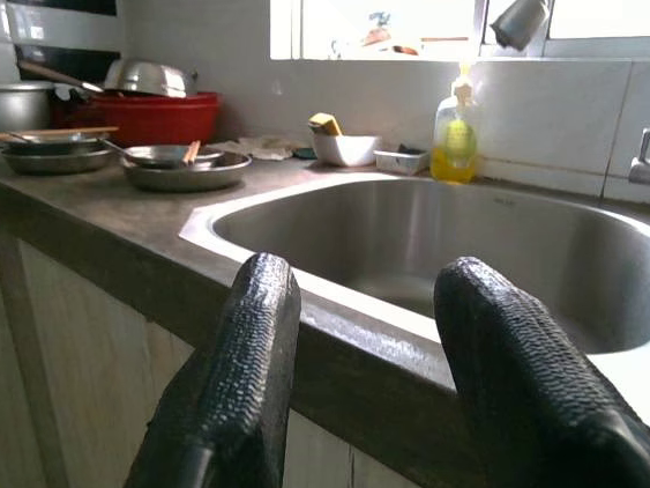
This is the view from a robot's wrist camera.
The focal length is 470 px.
(1) What's the distance from my viewpoint to pixel (x=409, y=330)? A rough figure will do. Tell me briefly.
Solution: Depth: 29 cm.
(2) Is pixel (x=36, y=83) more than 200 cm from where the picture was taken?
Solution: No.
(3) From pixel (x=259, y=139), how far is pixel (x=401, y=42)? A rough figure will do. Tell me briefly.
Solution: I'd say 41 cm.
(4) How far does the camera sit from pixel (x=259, y=139)? A rough figure will do. Tell me briefly.
Solution: That's 103 cm.
(5) Estimate the real-world distance between pixel (x=36, y=83) and pixel (x=464, y=101). A rough figure will do. Tell me briefly.
Solution: approx 83 cm
(6) How far is pixel (x=260, y=304) from where the picture was taken? A rough figure will do. Tell me briefly.
Solution: Roughly 8 cm.
(7) Not the pixel distance, the real one: how far is pixel (x=159, y=280) from pixel (x=260, y=304)? A rough figure will do. Tell me briefly.
Solution: Best guess: 36 cm.
